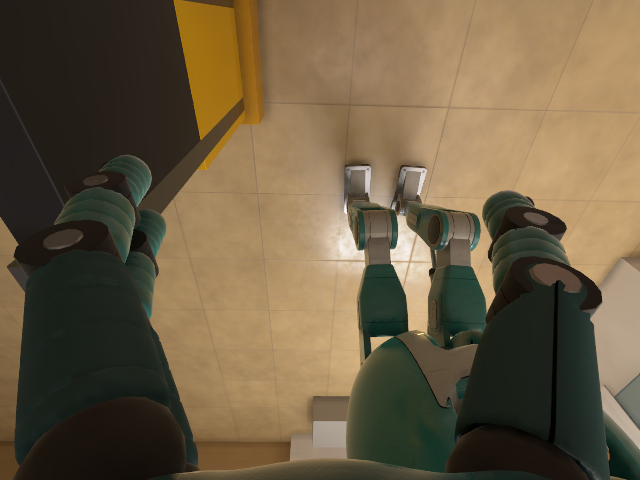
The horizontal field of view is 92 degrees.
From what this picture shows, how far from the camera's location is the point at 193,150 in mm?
531

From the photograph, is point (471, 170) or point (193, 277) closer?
point (471, 170)

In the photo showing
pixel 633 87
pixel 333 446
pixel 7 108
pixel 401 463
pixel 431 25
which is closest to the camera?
pixel 7 108

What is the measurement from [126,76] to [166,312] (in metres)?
1.478

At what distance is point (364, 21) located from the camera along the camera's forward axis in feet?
2.923

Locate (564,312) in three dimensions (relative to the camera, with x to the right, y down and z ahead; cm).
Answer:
(5.3, 1.6, 6.8)

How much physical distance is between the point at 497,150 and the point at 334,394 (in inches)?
68.22

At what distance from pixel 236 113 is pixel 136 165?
0.786m

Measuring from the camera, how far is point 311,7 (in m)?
0.871

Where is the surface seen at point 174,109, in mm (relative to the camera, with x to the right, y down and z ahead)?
(-214, -192, 457)

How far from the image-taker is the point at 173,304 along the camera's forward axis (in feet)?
5.094

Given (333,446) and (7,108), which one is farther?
(333,446)

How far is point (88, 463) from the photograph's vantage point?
0.114 feet

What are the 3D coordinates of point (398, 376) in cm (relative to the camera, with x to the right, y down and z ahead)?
(11.9, 20.7, 47.0)

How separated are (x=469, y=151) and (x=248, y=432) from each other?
243.3 cm

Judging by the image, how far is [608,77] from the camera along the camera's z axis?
38.60 inches

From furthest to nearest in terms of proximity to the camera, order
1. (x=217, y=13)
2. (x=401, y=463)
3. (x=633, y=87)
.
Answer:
(x=633, y=87) → (x=217, y=13) → (x=401, y=463)

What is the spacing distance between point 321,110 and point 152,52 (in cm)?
70.0

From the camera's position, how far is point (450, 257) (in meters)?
0.756

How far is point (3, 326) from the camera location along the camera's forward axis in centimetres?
163.6

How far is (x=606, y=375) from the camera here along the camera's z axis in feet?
4.783

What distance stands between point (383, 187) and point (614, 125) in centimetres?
80.3

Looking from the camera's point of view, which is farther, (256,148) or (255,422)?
(255,422)
